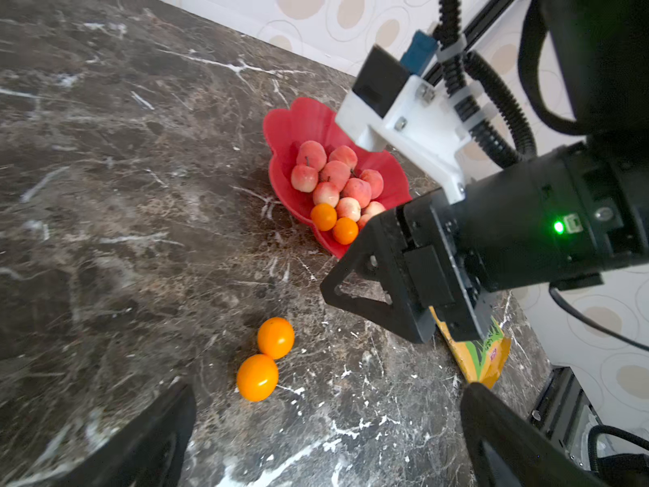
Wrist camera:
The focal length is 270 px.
the red scalloped fruit bowl located at x=278, y=126 depth estimate:
13.3 inches.
spatial distance the red scalloped fruit bowl located at x=278, y=126 to point x=444, y=141:
9.4 inches.
the yellow-green snack bag located at x=484, y=358 distance from viewpoint:
15.7 inches.
point x=463, y=298 distance to camera:
4.6 inches.
point x=38, y=65 camera depth:
10.1 inches.
point x=298, y=156 camera range:
14.5 inches.
